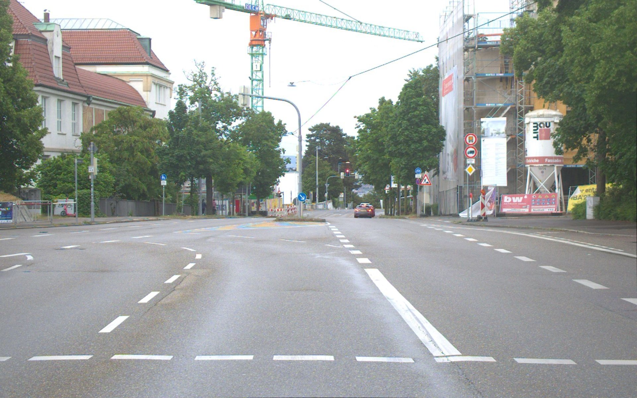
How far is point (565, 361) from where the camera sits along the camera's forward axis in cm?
1004

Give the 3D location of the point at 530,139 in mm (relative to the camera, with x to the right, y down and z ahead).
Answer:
(14340, -3702, 76186)

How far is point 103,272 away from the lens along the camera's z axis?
20.2m

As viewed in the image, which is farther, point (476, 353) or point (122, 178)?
point (122, 178)

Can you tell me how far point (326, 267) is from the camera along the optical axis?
20.9 m

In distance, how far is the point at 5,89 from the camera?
57.7 meters

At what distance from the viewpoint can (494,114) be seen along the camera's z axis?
77.5 m

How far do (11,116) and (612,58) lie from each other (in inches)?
1338

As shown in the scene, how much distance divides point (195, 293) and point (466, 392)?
7954 millimetres

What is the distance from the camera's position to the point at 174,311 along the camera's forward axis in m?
13.6

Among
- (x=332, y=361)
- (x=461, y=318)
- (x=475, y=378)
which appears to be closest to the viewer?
(x=475, y=378)

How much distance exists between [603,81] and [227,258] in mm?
19620

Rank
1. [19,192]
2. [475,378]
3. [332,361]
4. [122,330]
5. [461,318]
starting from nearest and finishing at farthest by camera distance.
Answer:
[475,378] < [332,361] < [122,330] < [461,318] < [19,192]

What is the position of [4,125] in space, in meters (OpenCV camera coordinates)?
(-16.08, -3.54, 58.66)

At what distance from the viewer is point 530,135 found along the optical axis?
74.4 metres

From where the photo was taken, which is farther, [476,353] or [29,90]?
[29,90]

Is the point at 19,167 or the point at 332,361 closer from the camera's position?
the point at 332,361

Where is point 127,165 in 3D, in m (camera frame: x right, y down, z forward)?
(-13.21, -2.07, 79.69)

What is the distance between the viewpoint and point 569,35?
152ft

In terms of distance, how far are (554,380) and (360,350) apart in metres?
2.12

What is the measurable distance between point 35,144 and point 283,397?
5363 centimetres

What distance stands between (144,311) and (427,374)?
5.19 m

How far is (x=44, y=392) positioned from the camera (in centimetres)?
820
